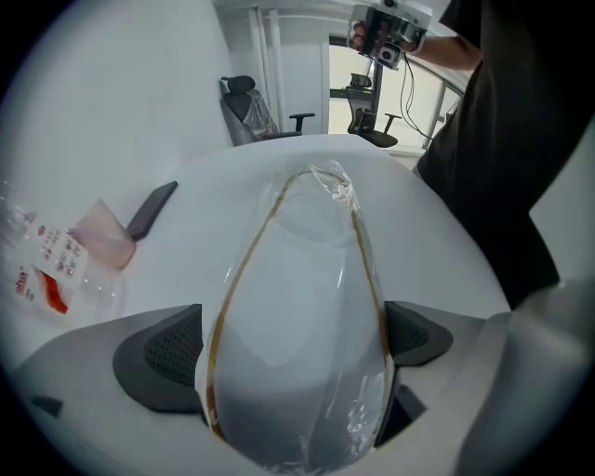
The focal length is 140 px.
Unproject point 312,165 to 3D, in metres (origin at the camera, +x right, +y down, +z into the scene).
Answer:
(0.028, -0.137, 0.248)

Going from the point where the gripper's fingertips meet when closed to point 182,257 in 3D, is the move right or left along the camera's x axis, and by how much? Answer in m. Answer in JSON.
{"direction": "left", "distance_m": 0.150}

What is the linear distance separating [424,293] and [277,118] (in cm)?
206.8

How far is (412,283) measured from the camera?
0.110 m

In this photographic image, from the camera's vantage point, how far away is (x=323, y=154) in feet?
0.940

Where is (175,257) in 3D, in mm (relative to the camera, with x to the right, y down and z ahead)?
(-156, 26, 143)

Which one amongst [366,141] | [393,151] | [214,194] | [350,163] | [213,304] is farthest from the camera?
[393,151]

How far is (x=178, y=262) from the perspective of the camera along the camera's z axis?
13.9cm

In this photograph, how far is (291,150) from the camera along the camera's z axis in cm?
31.4

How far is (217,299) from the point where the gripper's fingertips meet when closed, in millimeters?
84

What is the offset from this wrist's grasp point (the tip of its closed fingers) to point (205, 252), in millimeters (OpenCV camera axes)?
(-116, -36, 36)

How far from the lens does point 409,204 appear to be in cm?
17.9

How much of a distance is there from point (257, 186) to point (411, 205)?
9.67 inches

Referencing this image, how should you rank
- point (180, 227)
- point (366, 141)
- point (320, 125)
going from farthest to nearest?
point (320, 125) > point (366, 141) > point (180, 227)

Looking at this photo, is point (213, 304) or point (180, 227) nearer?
point (213, 304)

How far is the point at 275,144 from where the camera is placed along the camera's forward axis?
0.353m

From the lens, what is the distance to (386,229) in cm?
15.2

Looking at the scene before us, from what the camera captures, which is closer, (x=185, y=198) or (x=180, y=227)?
(x=180, y=227)

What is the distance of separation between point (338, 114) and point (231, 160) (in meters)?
2.550

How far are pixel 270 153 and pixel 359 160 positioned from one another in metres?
0.208

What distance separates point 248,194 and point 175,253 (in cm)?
13.4

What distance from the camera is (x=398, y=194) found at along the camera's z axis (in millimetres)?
194

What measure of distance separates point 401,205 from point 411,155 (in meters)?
3.248

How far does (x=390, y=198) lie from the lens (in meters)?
0.187

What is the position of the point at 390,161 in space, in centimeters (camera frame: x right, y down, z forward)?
(21.5, -18.0, 27.0)

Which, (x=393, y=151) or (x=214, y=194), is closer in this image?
(x=214, y=194)
